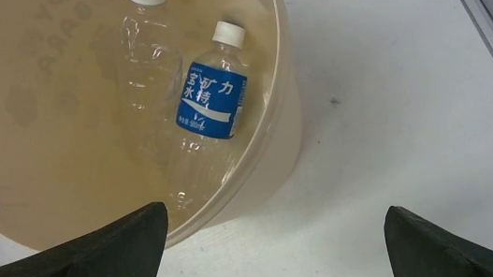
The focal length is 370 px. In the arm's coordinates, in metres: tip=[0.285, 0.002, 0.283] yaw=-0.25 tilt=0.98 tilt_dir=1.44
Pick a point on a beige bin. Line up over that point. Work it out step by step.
Beige bin: pixel (61, 176)
Spot straight below the gripper: (319, 208)
Error right in the image ≈ -0.204 m
Error up in the image ≈ 0.025 m
Image right, in the arm's axes = (cos(yaw), sin(yaw)) = (cos(-0.25), sin(-0.25)) = (0.969, -0.247)
Image up, in the arm's axes = (-sin(yaw), cos(yaw)) = (0.247, 0.969)
Move = error right × image right + error up × image up = -0.204 × (0.969, -0.247) + 0.025 × (0.247, 0.969) = (-0.192, 0.075) m
New position = tip + move = (0.285, 0.002) + (-0.192, 0.075) = (0.093, 0.077) m
Length of the move = √((-0.192)² + 0.075²) = 0.206 m
Lined up already (within 0.02 m)? 0.206 ≥ 0.02, so no
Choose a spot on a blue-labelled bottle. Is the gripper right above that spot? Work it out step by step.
Blue-labelled bottle: pixel (204, 157)
Spot straight below the gripper: (319, 208)
Error right in the image ≈ -0.125 m
Error up in the image ≈ 0.055 m
Image right, in the arm's axes = (cos(yaw), sin(yaw)) = (cos(-0.25), sin(-0.25)) = (0.969, -0.247)
Image up, in the arm's axes = (-sin(yaw), cos(yaw)) = (0.247, 0.969)
Move = error right × image right + error up × image up = -0.125 × (0.969, -0.247) + 0.055 × (0.247, 0.969) = (-0.108, 0.084) m
New position = tip + move = (0.285, 0.002) + (-0.108, 0.084) = (0.177, 0.086) m
Length of the move = √((-0.108)² + 0.084²) = 0.137 m
Lined up (within 0.02 m)? 0.137 ≥ 0.02, so no
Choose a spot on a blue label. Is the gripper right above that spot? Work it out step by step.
Blue label: pixel (212, 96)
Spot straight below the gripper: (319, 208)
Error right in the image ≈ -0.098 m
Error up in the image ≈ 0.108 m
Image right, in the arm's axes = (cos(yaw), sin(yaw)) = (cos(-0.25), sin(-0.25)) = (0.969, -0.247)
Image up, in the arm's axes = (-sin(yaw), cos(yaw)) = (0.247, 0.969)
Move = error right × image right + error up × image up = -0.098 × (0.969, -0.247) + 0.108 × (0.247, 0.969) = (-0.068, 0.129) m
New position = tip + move = (0.285, 0.002) + (-0.068, 0.129) = (0.217, 0.131) m
Length of the move = √((-0.068)² + 0.129²) = 0.146 m
Lined up (within 0.02 m)? 0.146 ≥ 0.02, so no
